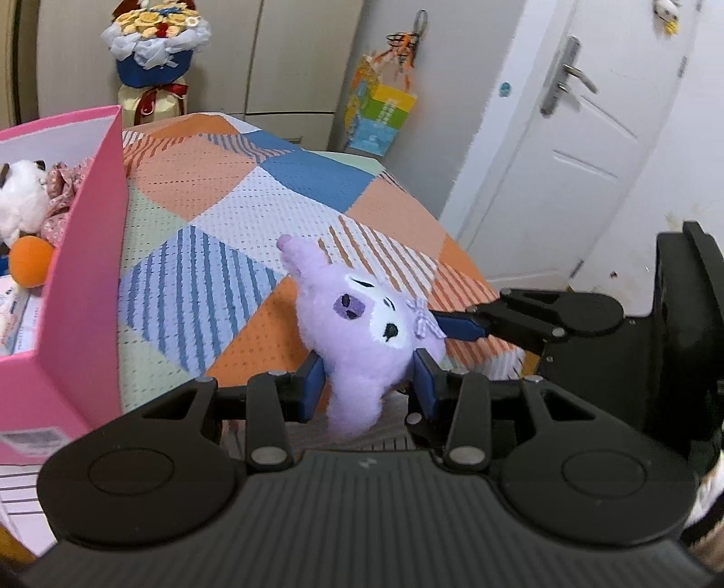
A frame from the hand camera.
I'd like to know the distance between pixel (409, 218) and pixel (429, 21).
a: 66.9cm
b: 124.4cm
a
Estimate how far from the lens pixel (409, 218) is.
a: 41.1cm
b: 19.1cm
a
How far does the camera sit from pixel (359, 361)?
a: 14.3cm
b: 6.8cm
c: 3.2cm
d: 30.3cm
a
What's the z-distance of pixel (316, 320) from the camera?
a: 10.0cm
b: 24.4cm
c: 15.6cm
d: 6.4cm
c
